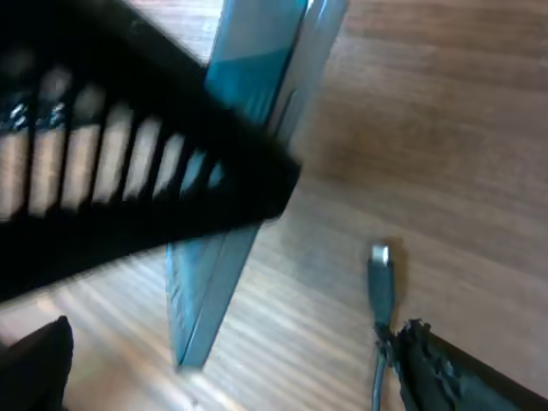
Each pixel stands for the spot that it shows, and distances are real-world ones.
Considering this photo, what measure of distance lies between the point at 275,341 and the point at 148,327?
103 mm

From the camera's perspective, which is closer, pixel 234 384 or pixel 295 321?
pixel 295 321

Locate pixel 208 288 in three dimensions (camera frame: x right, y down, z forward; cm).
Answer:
(-1.8, 2.3, 10.1)

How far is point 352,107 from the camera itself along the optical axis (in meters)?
0.175

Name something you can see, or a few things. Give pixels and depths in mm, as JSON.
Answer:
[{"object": "phone", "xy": [233, 244], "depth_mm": 95}]

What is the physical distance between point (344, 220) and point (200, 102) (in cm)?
13.2

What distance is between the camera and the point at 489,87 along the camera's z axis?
151 mm

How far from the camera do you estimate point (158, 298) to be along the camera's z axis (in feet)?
0.822

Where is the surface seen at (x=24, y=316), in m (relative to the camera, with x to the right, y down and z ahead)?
(-0.250, 0.112, 0.345)

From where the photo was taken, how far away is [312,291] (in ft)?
0.643

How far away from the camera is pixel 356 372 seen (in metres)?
0.191

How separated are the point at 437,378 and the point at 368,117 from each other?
0.393ft

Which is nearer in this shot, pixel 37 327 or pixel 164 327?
pixel 164 327

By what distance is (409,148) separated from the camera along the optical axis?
0.167 meters

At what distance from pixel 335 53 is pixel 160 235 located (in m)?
0.137

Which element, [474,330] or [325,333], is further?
[325,333]

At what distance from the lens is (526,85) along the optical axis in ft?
0.480

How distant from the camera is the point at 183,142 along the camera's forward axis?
0.215ft
